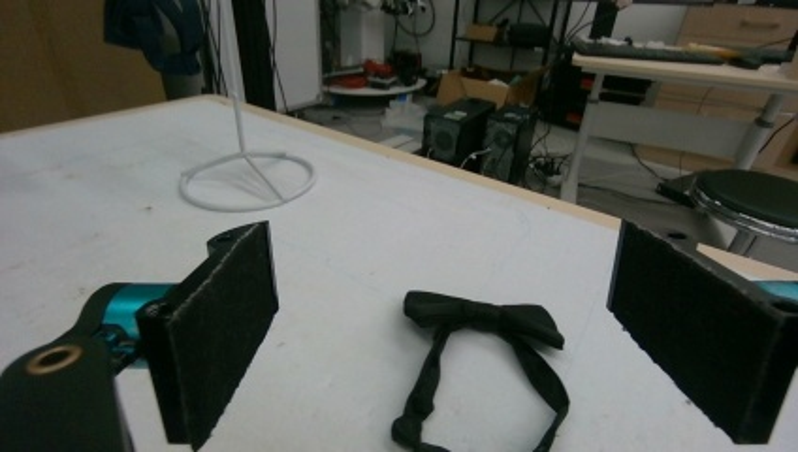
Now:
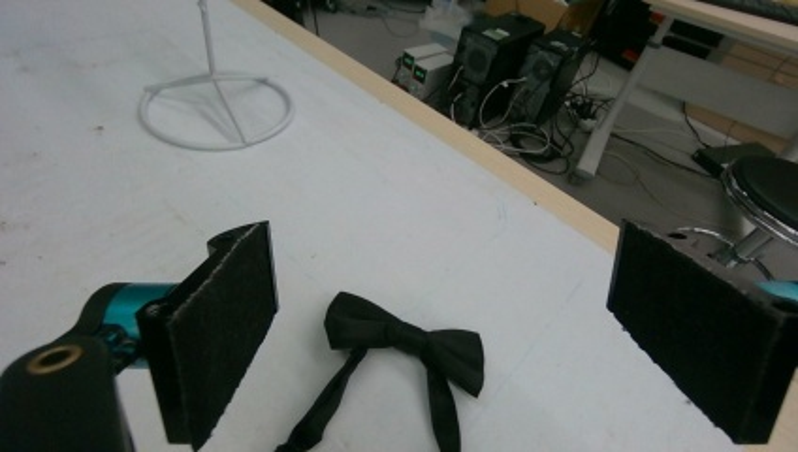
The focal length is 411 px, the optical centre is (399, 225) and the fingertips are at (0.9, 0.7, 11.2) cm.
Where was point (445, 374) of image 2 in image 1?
[525, 339]
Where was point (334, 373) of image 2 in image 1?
[425, 356]
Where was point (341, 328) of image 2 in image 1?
[422, 310]
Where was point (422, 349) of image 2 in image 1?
[499, 320]
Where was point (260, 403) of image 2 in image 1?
[365, 391]
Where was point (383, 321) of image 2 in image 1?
[457, 302]
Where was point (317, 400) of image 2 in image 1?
[420, 373]
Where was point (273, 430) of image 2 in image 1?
[386, 409]
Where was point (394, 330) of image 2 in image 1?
[469, 307]
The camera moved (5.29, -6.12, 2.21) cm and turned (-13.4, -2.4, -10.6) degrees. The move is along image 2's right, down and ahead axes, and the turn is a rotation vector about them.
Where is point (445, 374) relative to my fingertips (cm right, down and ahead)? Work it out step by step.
Same point in image 1: (525, 339)
Lens distortion: small
Without the rotation = (525, 339) rotated by (13.4, 2.4, 10.6) degrees = (524, 263)
Disparity in y = 263 - 374 = -111 px
Pixels from centre = 263 - 225 = 38 px
Depth = (focal length * move down - pixels from centre * move ahead) / disparity = (411 * (-6.12) - 38 * 2.21) / (-111) = (-2515.32 - 83.98) / (-111) = -2599.3 / (-111) = 23.4 cm
Right of the camera = (x - centre x) * depth / focal length = (445 - 399) * 23.4 / 411 = 2.6 cm
Down from the camera = (y - centre y) * depth / focal length = (374 - 225) * 23.4 / 411 = 8.5 cm
From the fingertips = (right, down, depth) - fingertips = (2.6, 8.5, 23.4) - (0.9, 0.7, 11.2) = (1.7, 7.8, 12.2) cm
Would closing now pinch that exact spot? no
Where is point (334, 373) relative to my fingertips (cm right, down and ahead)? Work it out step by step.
Same point in image 1: (425, 356)
Lens distortion: small
Without the rotation = (425, 356) rotated by (13.4, 2.4, 10.6) degrees = (426, 260)
Disparity in y = 260 - 373 = -113 px
Pixels from centre = 260 - 225 = 35 px
Depth = (focal length * move down - pixels from centre * move ahead) / disparity = (411 * (-6.12) - 35 * 2.21) / (-113) = (-2515.32 - 77.35) / (-113) = -2592.67 / (-113) = 22.9 cm
Right of the camera = (x - centre x) * depth / focal length = (334 - 399) * 22.9 / 411 = -3.6 cm
Down from the camera = (y - centre y) * depth / focal length = (373 - 225) * 22.9 / 411 = 8.2 cm
From the fingertips = (right, down, depth) - fingertips = (-3.6, 8.2, 22.9) - (0.9, 0.7, 11.2) = (-4.5, 7.5, 11.7) cm
Would closing now pinch that exact spot? no
